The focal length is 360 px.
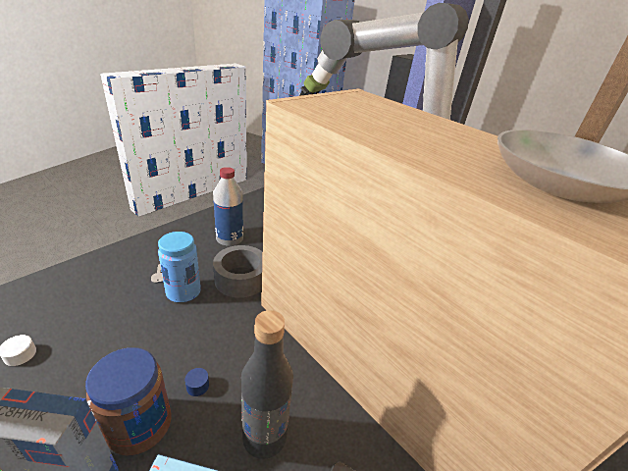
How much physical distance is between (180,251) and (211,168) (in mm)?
1856

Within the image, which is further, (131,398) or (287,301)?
(287,301)

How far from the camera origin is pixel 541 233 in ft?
0.910

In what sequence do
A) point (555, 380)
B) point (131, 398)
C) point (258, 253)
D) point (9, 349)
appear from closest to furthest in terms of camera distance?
1. point (555, 380)
2. point (131, 398)
3. point (9, 349)
4. point (258, 253)

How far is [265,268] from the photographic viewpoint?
0.633m

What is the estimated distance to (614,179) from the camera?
0.342 meters

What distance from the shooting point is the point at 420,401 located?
444mm

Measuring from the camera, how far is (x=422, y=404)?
443 millimetres

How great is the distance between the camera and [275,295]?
63.9cm

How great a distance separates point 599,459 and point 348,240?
0.304 m

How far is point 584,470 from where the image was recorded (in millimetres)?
318

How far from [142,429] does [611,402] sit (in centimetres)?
47.5

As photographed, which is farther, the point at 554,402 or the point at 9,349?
the point at 9,349

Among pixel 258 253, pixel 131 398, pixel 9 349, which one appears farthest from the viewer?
pixel 258 253

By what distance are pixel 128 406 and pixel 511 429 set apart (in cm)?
40.7

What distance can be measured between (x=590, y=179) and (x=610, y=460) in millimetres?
440

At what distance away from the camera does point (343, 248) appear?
0.458 meters

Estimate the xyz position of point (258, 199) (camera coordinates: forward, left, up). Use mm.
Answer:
(1022, 157, 101)

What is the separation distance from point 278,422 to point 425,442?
0.192 metres

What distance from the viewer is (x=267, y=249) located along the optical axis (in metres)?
0.606

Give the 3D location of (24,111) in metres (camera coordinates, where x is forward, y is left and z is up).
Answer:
(2.247, 1.804, 0.772)

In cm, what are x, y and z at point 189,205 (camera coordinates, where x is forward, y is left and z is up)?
(227.9, 78.3, 18.9)

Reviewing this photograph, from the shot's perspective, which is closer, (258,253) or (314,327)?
(314,327)
